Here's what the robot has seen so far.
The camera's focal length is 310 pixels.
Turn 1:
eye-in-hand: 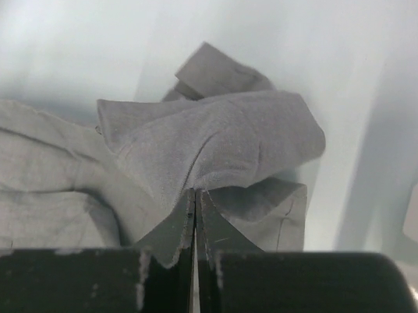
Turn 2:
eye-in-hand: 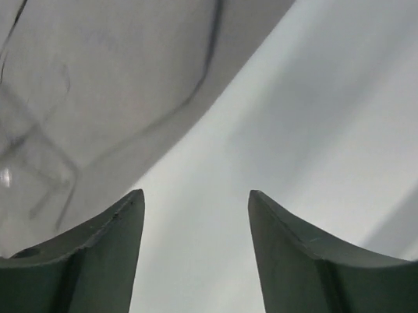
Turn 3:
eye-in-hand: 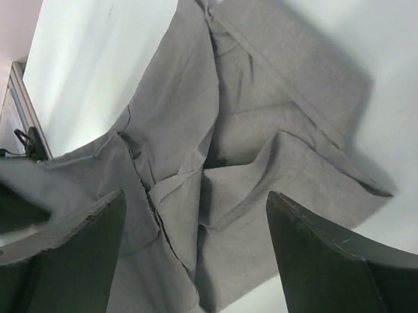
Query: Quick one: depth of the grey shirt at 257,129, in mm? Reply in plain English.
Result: It's about 266 millimeters away.
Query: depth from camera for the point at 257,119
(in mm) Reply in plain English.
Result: I'd say 267 millimeters.
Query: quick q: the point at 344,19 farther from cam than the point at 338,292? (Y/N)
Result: Y
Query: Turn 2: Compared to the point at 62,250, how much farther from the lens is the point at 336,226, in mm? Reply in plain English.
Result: The gap is 164 millimeters.
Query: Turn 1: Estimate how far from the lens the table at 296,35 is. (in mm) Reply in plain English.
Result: It's about 350 millimeters away.
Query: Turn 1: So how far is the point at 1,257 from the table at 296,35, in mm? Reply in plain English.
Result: Around 371 millimeters, point to point.
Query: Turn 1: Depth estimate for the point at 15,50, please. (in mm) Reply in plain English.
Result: Around 439 millimeters.
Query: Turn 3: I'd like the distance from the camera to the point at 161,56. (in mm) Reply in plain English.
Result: Around 350 millimeters.
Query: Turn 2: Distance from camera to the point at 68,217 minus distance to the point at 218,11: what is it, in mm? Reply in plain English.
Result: Approximately 78 millimeters.
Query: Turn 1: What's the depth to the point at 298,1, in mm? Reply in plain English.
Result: About 354 millimeters.
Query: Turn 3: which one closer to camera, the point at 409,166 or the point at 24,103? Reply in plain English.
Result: Closer: the point at 409,166
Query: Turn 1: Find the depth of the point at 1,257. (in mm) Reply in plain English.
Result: I'd estimate 34 millimeters.
